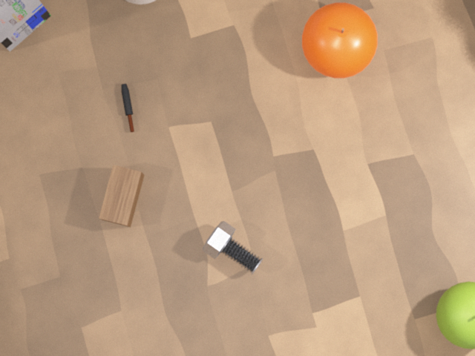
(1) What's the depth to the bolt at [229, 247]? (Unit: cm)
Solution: 101.3 cm.
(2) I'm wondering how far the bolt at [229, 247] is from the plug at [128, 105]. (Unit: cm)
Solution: 17.6 cm.
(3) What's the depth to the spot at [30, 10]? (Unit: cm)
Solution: 101.1 cm.
